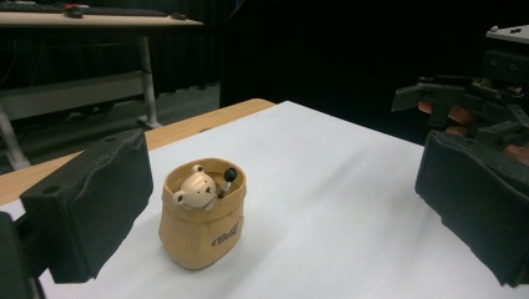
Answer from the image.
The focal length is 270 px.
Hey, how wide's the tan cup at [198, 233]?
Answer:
Around 7.6 centimetres
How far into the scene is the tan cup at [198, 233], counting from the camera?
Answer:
Around 23.4 centimetres
